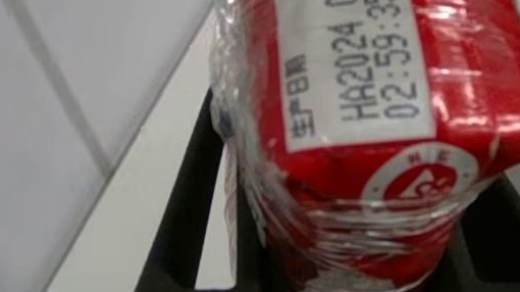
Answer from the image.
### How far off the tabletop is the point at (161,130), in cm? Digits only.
0.0

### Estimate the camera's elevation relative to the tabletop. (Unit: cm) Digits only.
29.4

